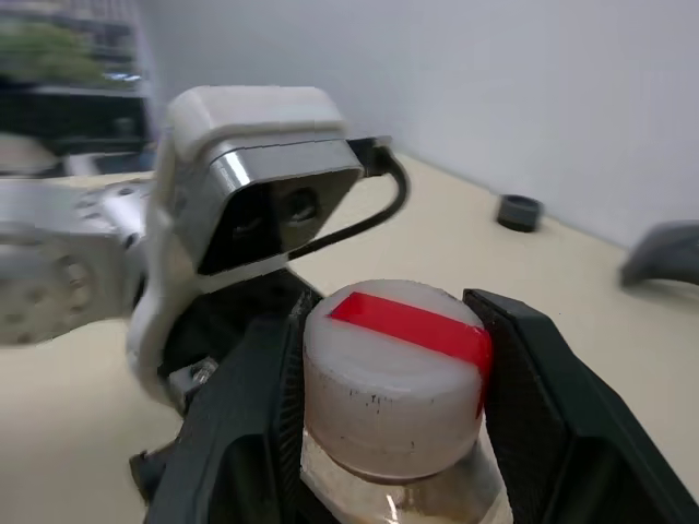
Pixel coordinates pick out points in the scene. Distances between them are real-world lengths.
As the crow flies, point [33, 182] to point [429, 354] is seven inches.
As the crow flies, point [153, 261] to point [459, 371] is four inches.
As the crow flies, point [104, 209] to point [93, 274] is one inch.
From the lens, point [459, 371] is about three inches away.
